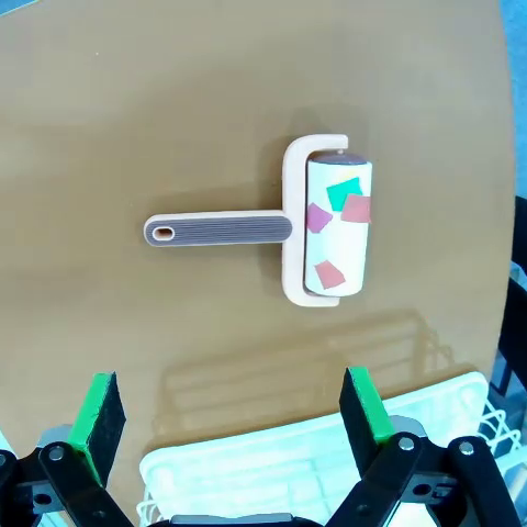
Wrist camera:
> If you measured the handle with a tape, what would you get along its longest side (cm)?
11.0 centimetres
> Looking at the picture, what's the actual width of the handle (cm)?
2.4 centimetres
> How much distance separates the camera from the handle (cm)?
29.2 centimetres
